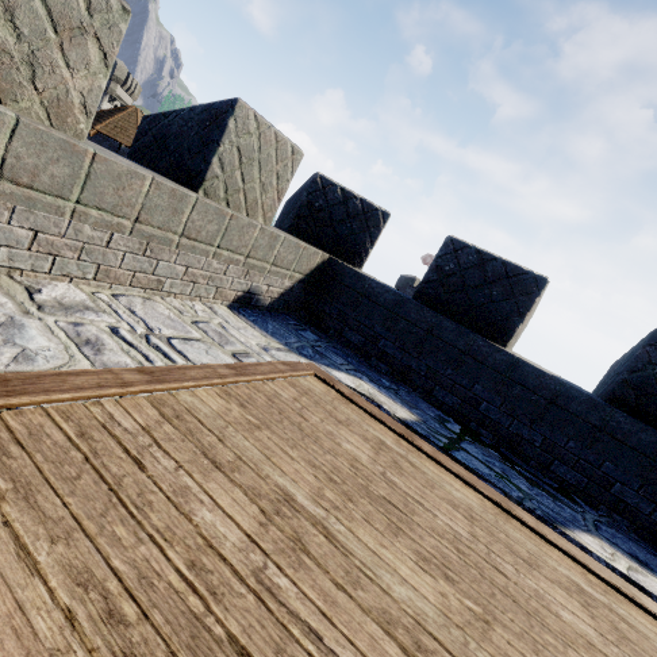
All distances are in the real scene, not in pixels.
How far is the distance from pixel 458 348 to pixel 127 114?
90.0 ft

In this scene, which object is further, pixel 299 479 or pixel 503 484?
pixel 503 484

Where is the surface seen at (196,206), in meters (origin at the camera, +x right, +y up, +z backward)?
(-1.23, 1.13, -3.87)

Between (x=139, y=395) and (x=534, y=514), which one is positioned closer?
(x=139, y=395)

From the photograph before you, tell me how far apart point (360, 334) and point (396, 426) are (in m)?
2.34

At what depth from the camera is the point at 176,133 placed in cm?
430

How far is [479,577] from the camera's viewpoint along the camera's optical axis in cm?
243

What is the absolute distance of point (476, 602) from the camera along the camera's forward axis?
2.21m

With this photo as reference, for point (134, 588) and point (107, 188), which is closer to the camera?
point (134, 588)

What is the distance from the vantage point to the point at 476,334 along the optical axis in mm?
5529

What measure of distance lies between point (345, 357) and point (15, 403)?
4180 mm

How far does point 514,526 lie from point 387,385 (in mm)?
2231

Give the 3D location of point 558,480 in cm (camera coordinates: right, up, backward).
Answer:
(253, -169, -511)

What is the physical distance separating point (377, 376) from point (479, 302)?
64.2 inches

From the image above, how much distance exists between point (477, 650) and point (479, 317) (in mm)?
4338

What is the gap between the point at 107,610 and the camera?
120cm

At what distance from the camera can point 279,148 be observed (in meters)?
4.77

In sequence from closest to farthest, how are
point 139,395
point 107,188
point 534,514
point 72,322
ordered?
point 139,395
point 72,322
point 107,188
point 534,514

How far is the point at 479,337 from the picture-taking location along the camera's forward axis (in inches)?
217

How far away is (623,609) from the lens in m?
3.01

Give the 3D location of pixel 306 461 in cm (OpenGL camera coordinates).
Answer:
(-15, -79, -260)

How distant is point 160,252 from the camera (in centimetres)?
380

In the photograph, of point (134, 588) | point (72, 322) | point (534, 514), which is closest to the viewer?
point (134, 588)
